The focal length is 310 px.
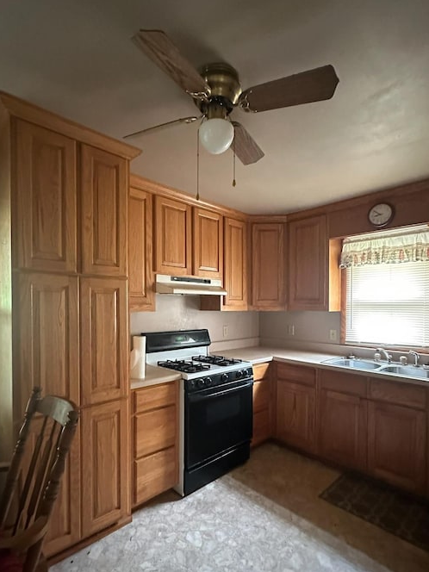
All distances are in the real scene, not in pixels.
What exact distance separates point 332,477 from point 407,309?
1.64m

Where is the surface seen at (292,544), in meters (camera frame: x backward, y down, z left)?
(-1.77, 1.57, -0.47)

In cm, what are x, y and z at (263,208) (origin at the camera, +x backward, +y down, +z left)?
(-330, -78, -50)

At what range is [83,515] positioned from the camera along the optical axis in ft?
5.47

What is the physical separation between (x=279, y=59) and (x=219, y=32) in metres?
0.28

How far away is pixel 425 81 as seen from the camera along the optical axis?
1463mm

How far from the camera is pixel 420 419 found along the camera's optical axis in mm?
2239

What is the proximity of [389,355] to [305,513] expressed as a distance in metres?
1.62

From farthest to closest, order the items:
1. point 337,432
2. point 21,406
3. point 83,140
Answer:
point 337,432, point 83,140, point 21,406

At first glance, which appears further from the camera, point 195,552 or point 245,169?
point 245,169

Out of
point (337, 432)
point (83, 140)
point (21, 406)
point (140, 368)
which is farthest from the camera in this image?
point (337, 432)

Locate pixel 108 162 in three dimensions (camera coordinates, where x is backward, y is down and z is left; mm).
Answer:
(-1913, -738, 643)

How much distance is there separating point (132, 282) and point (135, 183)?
776 millimetres

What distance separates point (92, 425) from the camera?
1729mm

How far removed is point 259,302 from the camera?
11.2 ft

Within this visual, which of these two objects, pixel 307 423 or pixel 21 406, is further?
pixel 307 423

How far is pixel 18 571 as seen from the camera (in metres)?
1.00

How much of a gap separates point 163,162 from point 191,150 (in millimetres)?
285

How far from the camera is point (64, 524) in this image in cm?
160

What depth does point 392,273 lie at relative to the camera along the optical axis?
10.0 feet

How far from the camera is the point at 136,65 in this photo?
1.31 metres

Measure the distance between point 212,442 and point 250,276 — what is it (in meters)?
1.76

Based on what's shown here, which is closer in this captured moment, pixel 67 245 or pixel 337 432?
pixel 67 245
